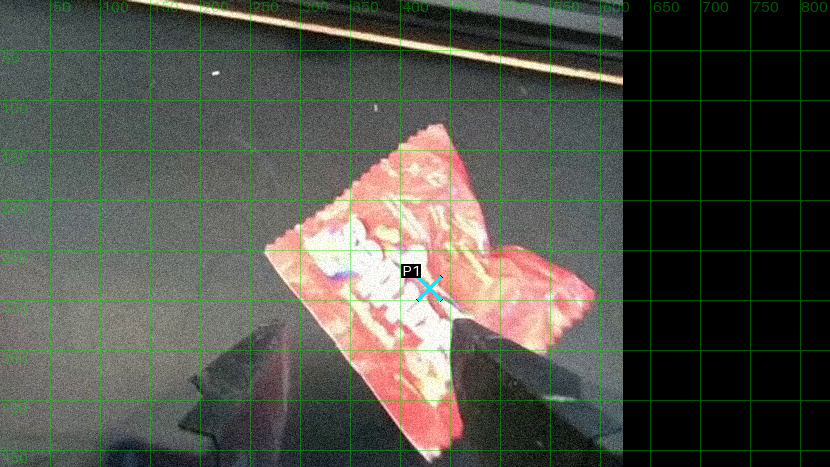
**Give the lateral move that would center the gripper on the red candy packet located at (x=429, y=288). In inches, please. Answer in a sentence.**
Compared with the fingertips, the red candy packet located at (x=429, y=288) sits off to the side by 0.9 inches to the right.

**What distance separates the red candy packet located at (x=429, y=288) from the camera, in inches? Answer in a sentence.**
By my estimate, the red candy packet located at (x=429, y=288) is 6.1 inches from the camera.

